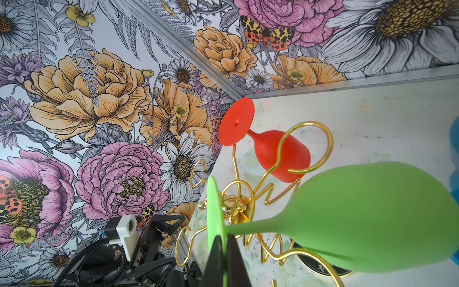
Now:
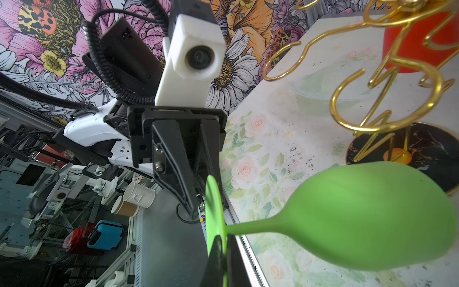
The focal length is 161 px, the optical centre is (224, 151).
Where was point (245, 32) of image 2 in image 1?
[189, 132]
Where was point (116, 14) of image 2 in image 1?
[75, 171]
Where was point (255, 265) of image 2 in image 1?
out of view
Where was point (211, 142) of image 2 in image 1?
moved
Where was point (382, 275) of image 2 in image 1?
out of view
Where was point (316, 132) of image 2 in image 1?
[265, 209]
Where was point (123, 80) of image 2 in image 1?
moved
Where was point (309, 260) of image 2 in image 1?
out of view
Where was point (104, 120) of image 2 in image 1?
out of view
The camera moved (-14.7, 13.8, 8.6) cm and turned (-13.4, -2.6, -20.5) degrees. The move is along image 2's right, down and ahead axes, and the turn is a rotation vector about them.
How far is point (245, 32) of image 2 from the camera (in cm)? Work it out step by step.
Match in image 1: (189, 132)
Lens distortion: small, but non-square pixels can throw off triangulation
Depth ~ 64.9 cm
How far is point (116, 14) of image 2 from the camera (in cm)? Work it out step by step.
Match in image 1: (75, 171)
Lens distortion: small, but non-square pixels can throw off triangulation
Depth ~ 49.4 cm
